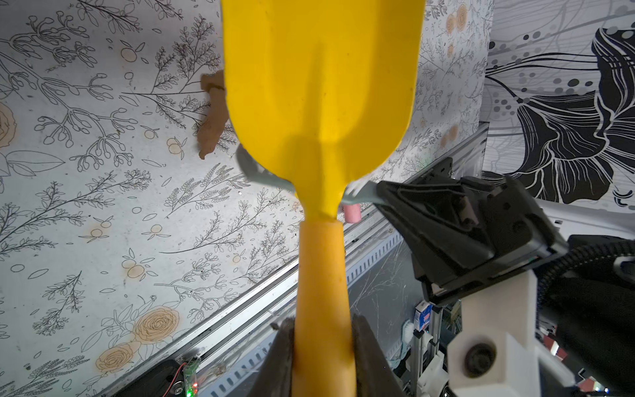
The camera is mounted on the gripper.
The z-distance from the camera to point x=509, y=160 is 63.9 centimeters.
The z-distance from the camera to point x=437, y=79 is 42.3 centimeters.
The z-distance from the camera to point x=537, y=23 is 49.2 centimeters.
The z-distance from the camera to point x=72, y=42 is 15.2 centimeters.
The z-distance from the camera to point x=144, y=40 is 17.3 centimeters.
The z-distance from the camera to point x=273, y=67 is 8.2 centimeters.
